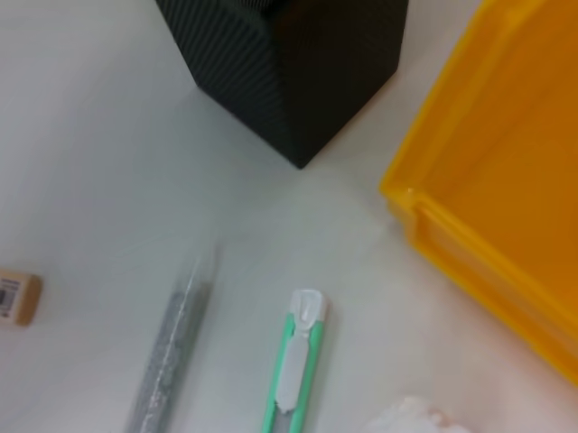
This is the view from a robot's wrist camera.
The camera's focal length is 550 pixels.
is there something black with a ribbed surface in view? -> yes, there's a black ribbed object in view.
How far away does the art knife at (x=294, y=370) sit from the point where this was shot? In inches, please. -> 8.7 inches
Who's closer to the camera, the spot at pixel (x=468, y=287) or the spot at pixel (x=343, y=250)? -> The spot at pixel (x=468, y=287)
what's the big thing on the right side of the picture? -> a yellow-orange plastic bin
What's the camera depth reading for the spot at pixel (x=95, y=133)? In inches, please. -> 10.7 inches
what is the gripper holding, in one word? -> nothing
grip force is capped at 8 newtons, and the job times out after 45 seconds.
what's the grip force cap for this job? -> the grip force is capped at 8 newtons.
